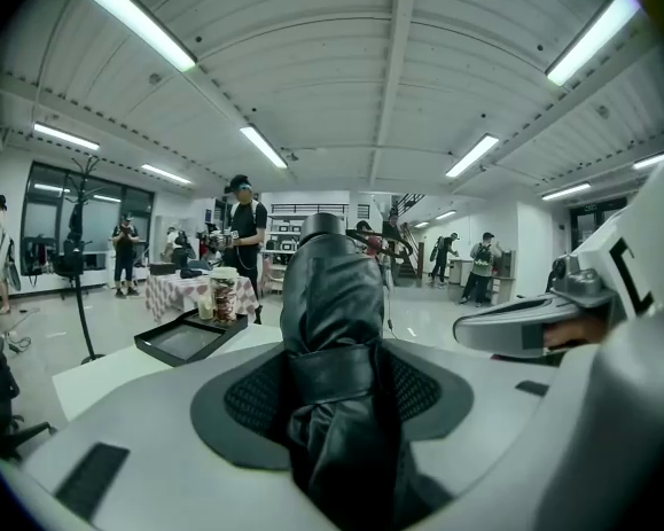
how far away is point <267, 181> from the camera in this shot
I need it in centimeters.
The camera is 409 cm from point <267, 181>.
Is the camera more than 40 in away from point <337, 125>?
yes
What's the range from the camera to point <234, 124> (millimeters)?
Looks like 1655 mm.
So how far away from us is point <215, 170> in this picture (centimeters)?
325 cm from the camera.
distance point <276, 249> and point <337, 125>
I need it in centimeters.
277 cm or so.
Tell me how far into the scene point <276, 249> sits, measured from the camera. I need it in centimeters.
The depth is 384 cm.
